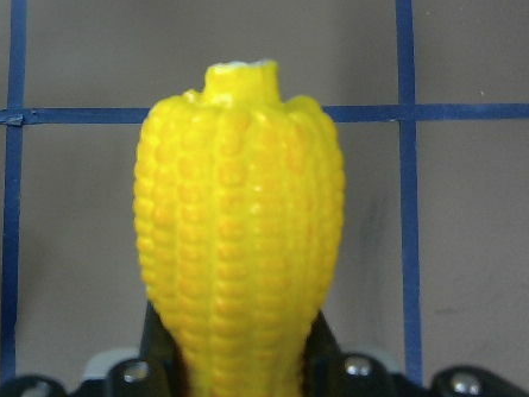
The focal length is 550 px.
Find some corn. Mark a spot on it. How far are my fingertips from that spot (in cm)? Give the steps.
Where the fingertips would meet: pixel (230, 323), depth ≈ 16.0 cm
Corn: pixel (240, 178), depth ≈ 12.4 cm
Forward = object depth - fingertip depth = 12.4 - 16.0 = -3.6 cm
Right of the fingertips ≈ 0.0 cm
Down from the fingertips ≈ -4.6 cm
Total distance = √(forward² + right² + down²) = √((-3.6)² + 0.0² + (-4.6)²) = 5.8 cm
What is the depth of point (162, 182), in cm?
13.3
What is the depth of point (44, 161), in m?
0.341
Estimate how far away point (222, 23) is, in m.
0.341
